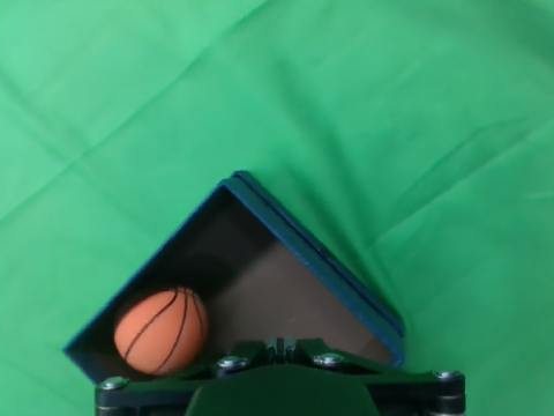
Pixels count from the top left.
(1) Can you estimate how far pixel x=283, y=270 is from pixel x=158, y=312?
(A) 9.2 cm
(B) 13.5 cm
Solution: A
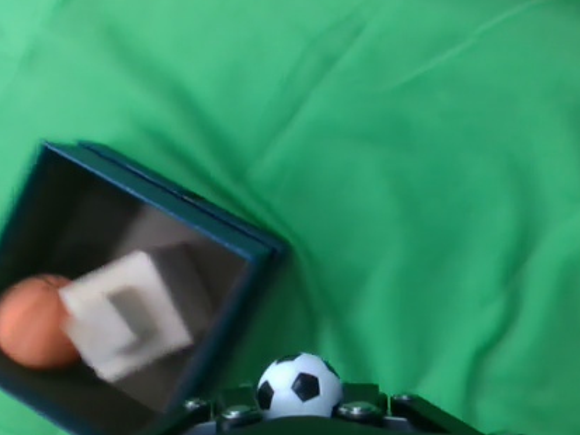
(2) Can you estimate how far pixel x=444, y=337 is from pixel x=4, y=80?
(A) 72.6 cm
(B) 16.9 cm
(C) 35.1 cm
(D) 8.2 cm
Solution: C
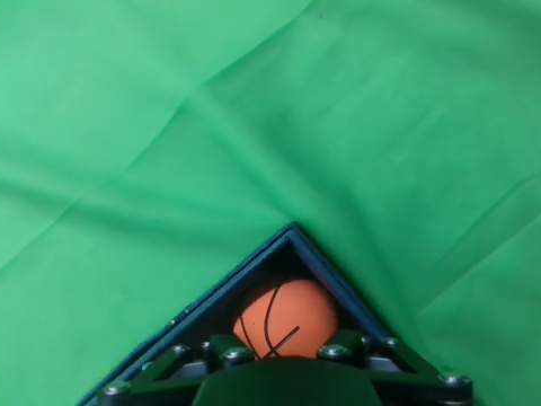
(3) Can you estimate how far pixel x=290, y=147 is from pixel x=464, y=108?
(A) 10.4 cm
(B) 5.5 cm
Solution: A
